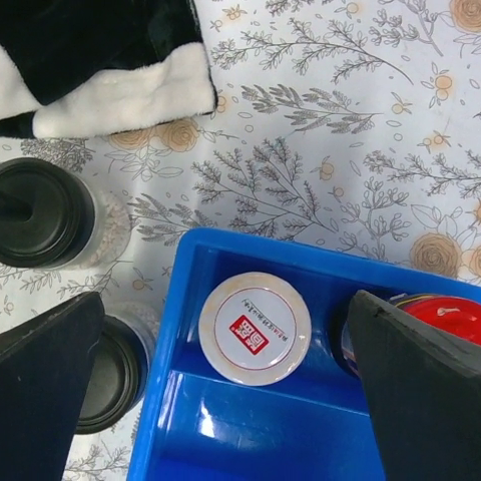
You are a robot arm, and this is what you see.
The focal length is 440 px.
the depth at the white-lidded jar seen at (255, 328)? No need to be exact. about 23 centimeters
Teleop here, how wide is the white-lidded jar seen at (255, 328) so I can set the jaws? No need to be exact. about 6 centimeters
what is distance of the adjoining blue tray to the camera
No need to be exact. about 33 centimeters
